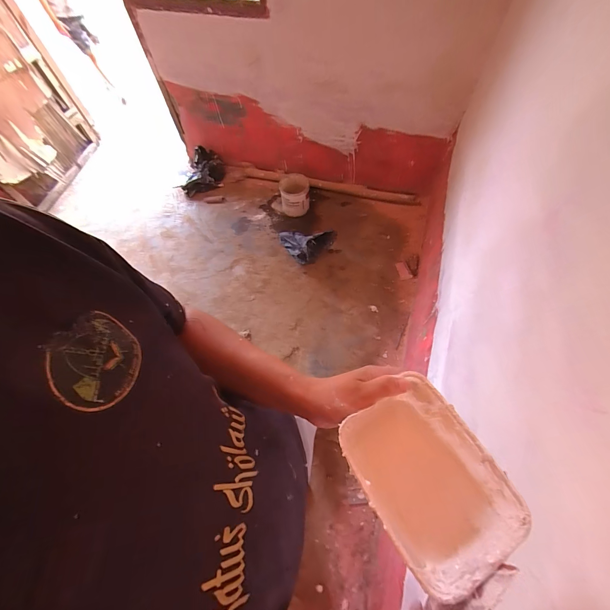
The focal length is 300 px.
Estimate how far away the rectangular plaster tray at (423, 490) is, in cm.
32.1
